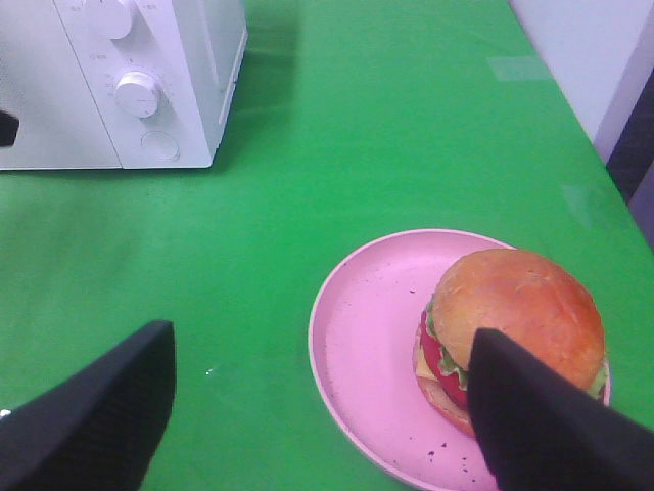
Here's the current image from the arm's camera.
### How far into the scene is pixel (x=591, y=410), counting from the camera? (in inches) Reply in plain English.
3.3 in or so.

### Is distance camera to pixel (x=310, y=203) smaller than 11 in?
no

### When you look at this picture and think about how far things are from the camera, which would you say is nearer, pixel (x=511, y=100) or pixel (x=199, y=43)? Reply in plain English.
Pixel (x=199, y=43) is the nearer one.

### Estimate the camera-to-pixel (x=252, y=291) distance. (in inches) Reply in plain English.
17.2 in from the camera.

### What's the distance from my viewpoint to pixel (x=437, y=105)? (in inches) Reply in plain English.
Its depth is about 23.8 in.

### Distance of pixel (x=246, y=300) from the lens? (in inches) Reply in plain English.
Roughly 17.0 in from the viewpoint.

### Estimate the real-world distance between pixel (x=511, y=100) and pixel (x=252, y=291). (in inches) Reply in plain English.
Estimated: 15.3 in.

